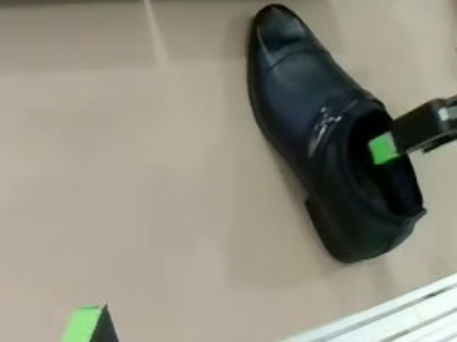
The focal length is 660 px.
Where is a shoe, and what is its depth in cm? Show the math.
Position in the image: (318, 119)
Opposite edges: (280, 154), (378, 100)
Span in the image = √((378 - 280)² + (154 - 100)²) = 112 px
True span ≈ 10.2 cm
Depth = focal length × true span / span in the image = 660 × 10.2 / 112 = 60.1 cm
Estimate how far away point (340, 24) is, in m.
0.753
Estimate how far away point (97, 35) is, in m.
0.592
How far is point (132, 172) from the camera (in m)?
0.556
